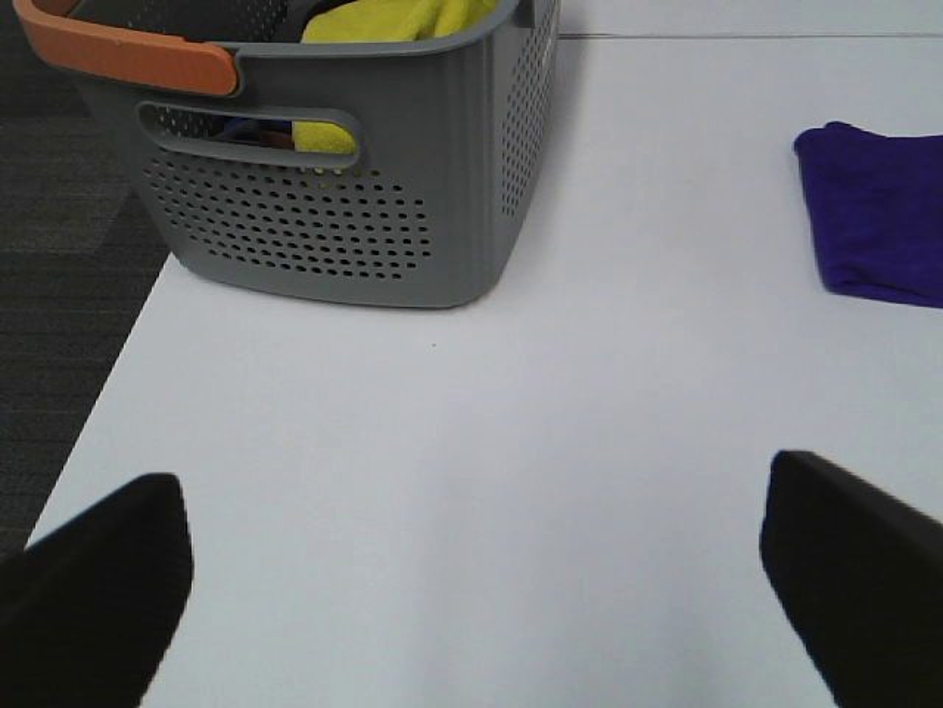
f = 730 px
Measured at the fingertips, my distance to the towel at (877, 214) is 0.437 m.
